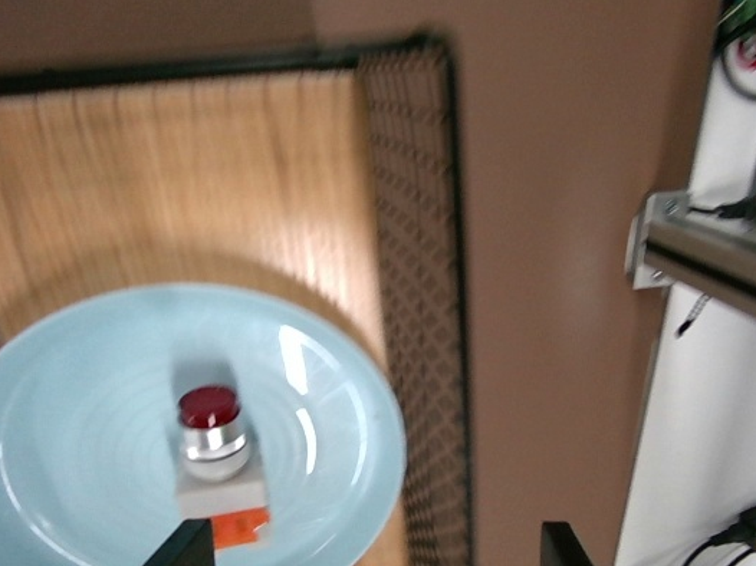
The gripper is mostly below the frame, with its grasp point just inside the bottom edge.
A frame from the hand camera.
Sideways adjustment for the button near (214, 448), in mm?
My estimate is 70 mm left.
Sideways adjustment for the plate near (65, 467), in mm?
My estimate is 140 mm left.
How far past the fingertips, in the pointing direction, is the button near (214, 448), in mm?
Roughly 63 mm.
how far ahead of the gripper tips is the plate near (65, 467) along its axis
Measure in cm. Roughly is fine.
Estimated 7 cm.
